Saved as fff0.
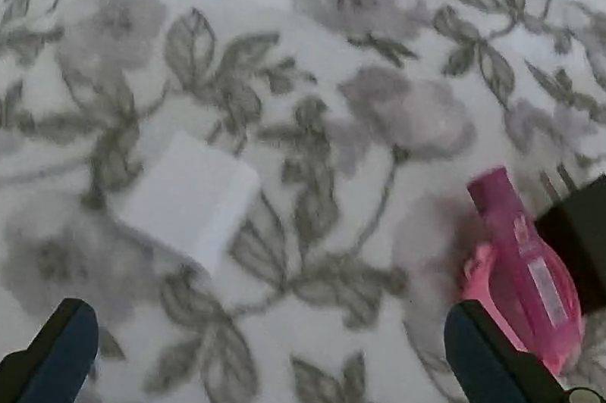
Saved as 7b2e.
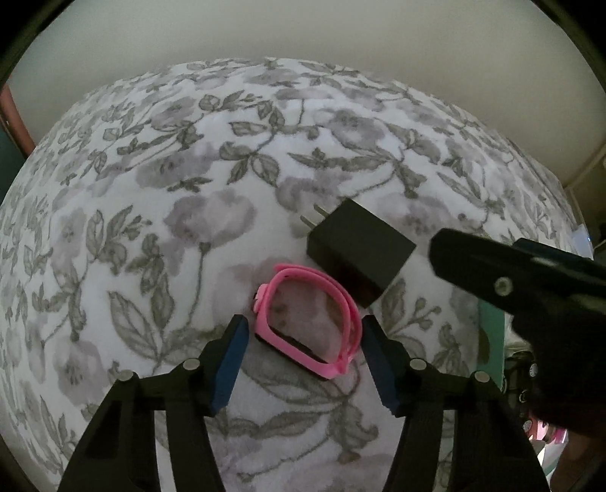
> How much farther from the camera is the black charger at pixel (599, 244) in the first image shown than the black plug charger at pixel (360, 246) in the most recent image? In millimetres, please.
36
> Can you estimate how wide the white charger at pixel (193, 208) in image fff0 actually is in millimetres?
42
